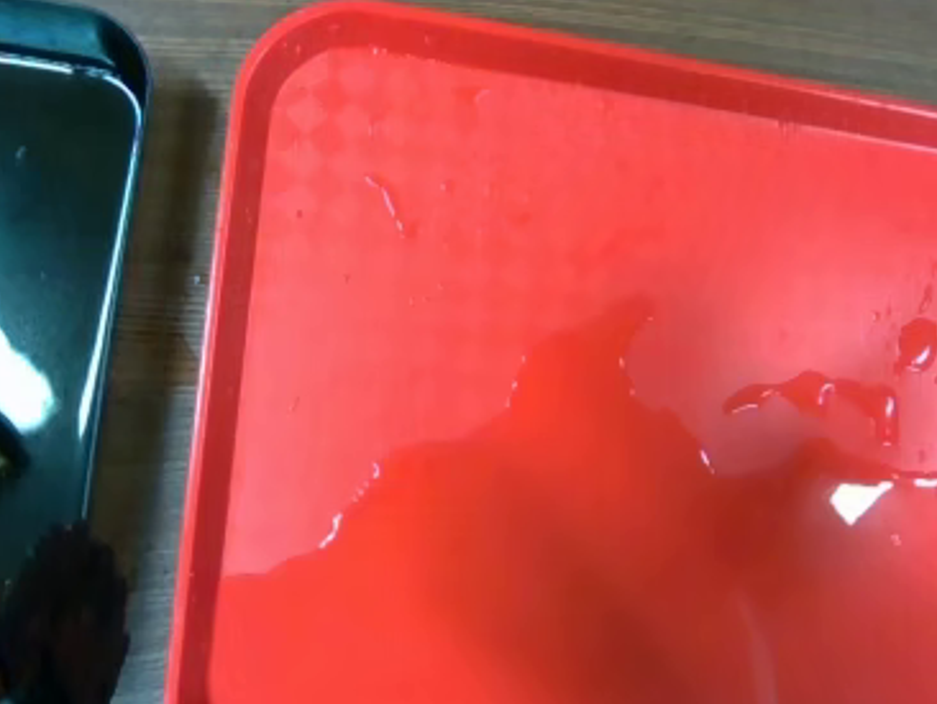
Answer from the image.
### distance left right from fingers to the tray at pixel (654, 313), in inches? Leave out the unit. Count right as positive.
+2

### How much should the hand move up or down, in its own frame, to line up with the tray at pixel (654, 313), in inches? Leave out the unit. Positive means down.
+4

